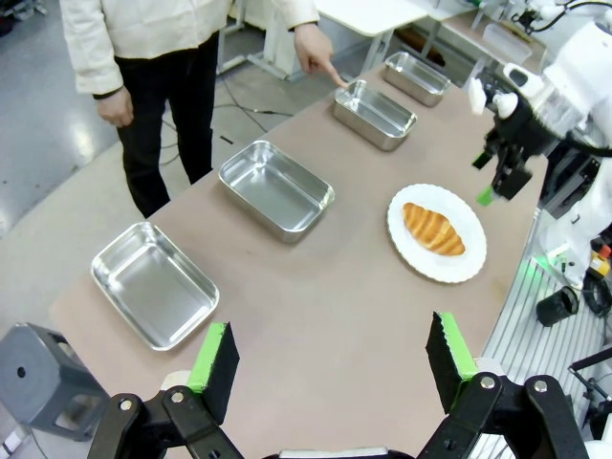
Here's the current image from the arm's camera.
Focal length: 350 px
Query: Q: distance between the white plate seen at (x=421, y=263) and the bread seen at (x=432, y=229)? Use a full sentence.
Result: In the real scene, the white plate seen at (x=421, y=263) and the bread seen at (x=432, y=229) are separated by 7.1 centimeters, point to point.
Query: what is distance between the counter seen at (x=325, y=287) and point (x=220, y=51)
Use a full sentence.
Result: The real-world distance between the counter seen at (x=325, y=287) and point (x=220, y=51) is approximately 231.9 centimeters.
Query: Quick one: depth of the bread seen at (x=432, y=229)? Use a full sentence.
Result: The distance from the camera to the bread seen at (x=432, y=229) is 62.2 centimeters.
